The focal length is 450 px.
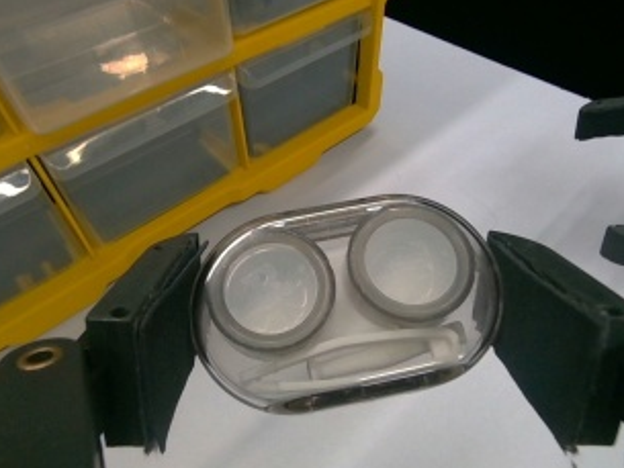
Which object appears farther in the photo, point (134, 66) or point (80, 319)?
point (80, 319)

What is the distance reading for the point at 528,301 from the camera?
0.260 ft

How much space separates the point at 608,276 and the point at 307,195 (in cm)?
20.9

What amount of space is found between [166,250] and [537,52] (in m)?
1.334

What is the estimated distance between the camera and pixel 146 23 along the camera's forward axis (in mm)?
208

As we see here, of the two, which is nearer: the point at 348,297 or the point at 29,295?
the point at 348,297

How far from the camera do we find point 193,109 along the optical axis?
0.829 ft

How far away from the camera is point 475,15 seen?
1.248 meters

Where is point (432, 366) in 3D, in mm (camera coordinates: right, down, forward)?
(22, 24, 81)

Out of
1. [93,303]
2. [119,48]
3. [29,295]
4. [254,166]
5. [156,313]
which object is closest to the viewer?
[156,313]

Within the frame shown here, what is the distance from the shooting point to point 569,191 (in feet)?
1.127

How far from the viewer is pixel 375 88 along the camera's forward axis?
36.6 cm

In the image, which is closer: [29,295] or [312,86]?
[29,295]

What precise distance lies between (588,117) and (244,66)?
0.209 metres

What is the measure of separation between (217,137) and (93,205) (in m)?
0.089

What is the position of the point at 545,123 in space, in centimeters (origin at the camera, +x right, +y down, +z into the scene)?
(20.5, -9.7, 39.7)

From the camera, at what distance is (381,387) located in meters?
0.079

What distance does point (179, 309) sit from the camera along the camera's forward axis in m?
0.079

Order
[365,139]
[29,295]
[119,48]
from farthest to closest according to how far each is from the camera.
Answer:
[365,139] → [29,295] → [119,48]

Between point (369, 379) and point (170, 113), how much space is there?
210 mm

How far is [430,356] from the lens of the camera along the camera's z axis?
0.266ft

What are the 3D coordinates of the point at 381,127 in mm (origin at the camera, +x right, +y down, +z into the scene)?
(61, -94, 397)
